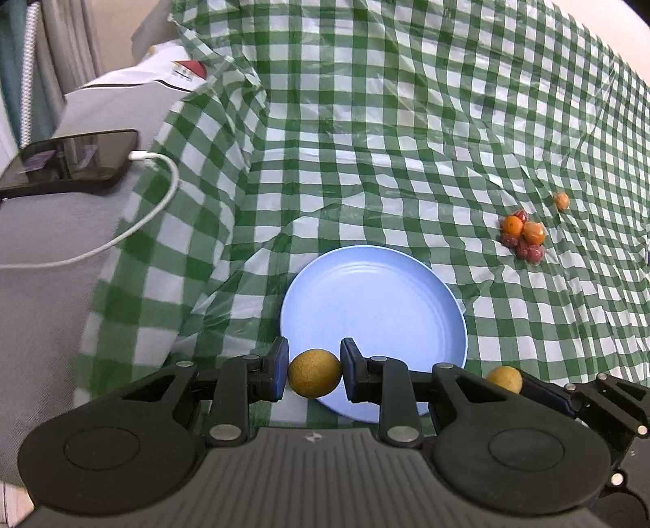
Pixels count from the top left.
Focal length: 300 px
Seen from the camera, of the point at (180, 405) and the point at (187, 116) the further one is the point at (187, 116).
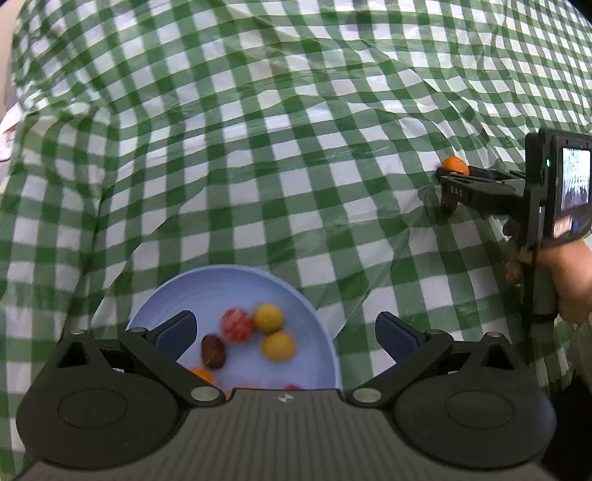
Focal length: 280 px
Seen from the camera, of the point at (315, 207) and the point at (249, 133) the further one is the point at (249, 133).
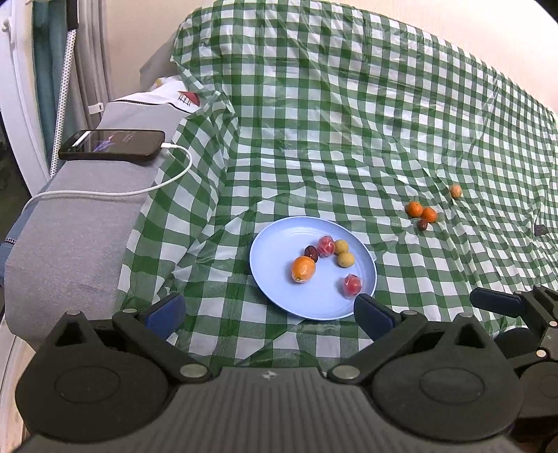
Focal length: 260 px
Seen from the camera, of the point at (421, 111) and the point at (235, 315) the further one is the point at (421, 111).
